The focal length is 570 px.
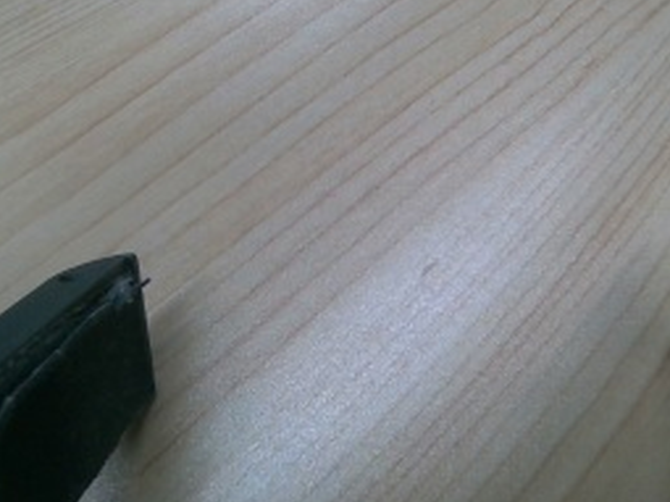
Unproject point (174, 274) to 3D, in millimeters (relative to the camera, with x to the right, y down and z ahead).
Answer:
(-30, 4, 108)

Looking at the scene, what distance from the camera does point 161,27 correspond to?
0.136 m

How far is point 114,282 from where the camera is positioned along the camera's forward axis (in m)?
0.078

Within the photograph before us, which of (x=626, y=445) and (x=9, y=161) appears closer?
(x=626, y=445)

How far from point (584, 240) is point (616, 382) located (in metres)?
0.027

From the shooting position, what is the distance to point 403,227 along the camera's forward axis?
10.9 cm

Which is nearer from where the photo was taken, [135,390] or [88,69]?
[135,390]

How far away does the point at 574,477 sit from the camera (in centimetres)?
8.8

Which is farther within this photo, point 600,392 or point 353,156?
point 353,156

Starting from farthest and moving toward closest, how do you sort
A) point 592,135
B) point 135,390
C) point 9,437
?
point 592,135 > point 135,390 > point 9,437

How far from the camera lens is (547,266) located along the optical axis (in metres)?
0.104

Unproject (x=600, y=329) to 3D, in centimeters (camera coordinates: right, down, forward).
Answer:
(4.7, 1.4, 9.8)

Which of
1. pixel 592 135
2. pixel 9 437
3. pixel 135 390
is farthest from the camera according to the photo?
pixel 592 135

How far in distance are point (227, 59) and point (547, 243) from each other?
0.265ft

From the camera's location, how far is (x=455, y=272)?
0.104m

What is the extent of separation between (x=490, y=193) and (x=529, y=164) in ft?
0.036

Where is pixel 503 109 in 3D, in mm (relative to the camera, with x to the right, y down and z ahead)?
(36, -30, 119)

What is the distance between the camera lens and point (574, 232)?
10.6 cm

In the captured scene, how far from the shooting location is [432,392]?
0.095 metres

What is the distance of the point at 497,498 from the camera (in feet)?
0.288

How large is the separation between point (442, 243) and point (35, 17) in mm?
112

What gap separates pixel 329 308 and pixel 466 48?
6.9 cm

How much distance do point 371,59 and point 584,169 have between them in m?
0.052
